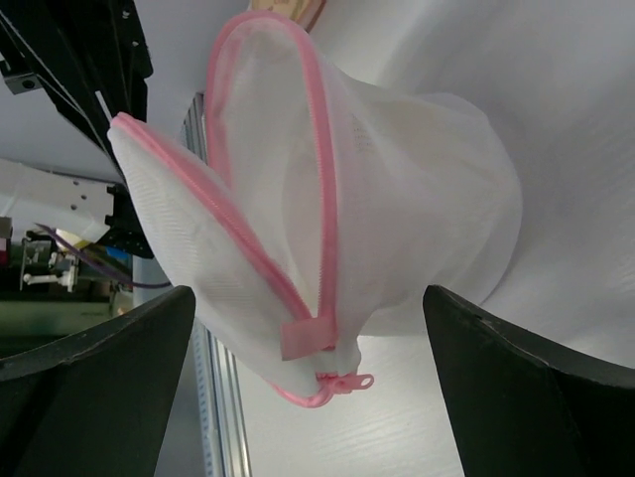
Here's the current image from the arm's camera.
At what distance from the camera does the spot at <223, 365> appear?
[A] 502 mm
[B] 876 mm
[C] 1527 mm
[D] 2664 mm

A

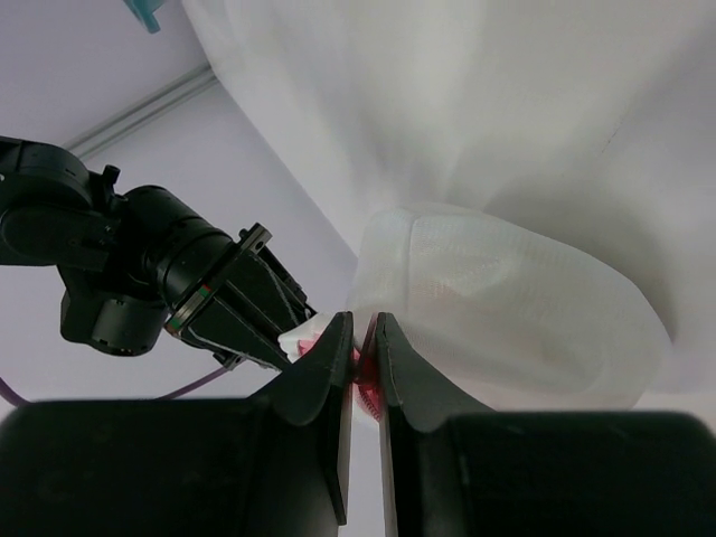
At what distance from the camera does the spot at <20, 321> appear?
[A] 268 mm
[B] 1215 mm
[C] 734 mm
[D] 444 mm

C

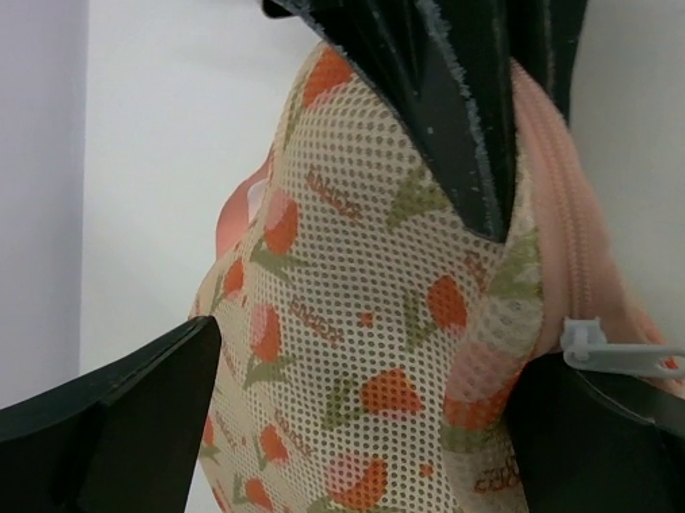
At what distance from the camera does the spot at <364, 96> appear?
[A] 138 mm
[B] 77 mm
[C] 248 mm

A

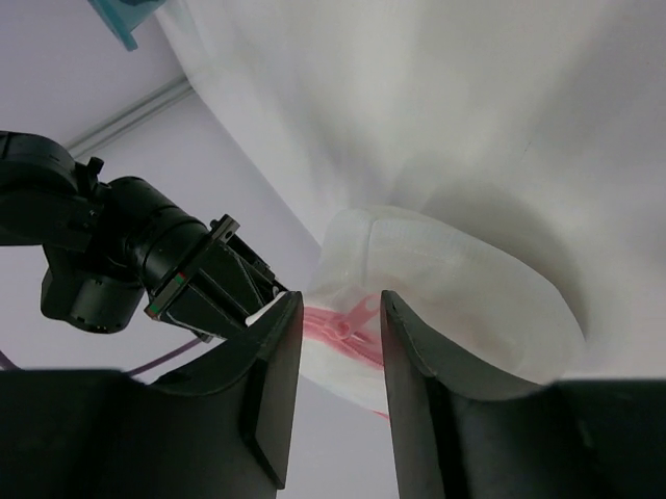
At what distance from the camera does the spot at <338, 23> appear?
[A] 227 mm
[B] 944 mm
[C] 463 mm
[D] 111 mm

A

